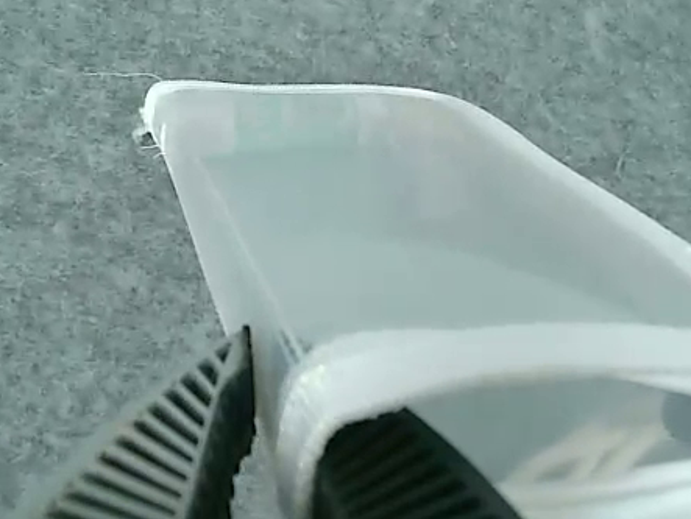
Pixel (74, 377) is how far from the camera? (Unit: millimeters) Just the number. 263
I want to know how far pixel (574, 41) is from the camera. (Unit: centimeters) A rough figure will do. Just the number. 39
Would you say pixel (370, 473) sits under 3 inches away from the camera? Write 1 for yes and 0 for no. 0
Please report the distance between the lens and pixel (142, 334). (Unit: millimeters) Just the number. 274
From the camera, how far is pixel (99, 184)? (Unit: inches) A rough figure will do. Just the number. 12
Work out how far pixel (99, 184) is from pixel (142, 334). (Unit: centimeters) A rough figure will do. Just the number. 7
